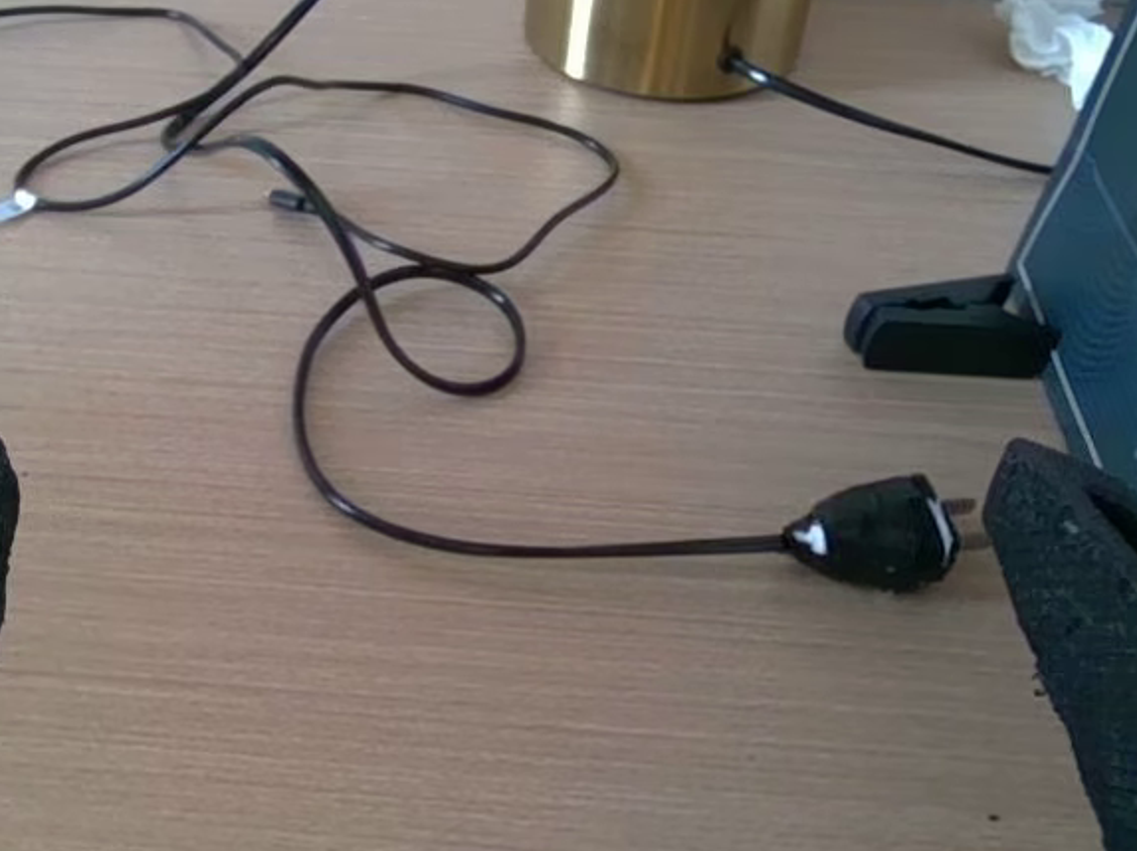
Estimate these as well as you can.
Measured across, the black plug @ (878, 537) comes to 3 cm.
The range from the camera to the black plug @ (878, 537) is 35 cm.
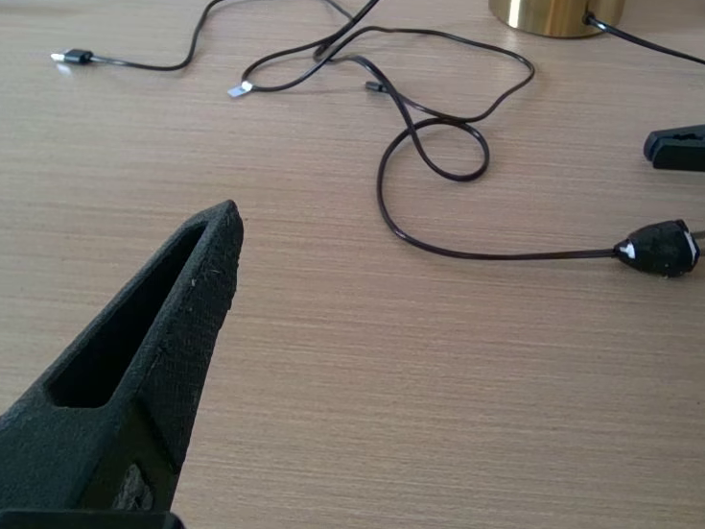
The range from the camera to the black plug @ (659, 250) is 35 cm.
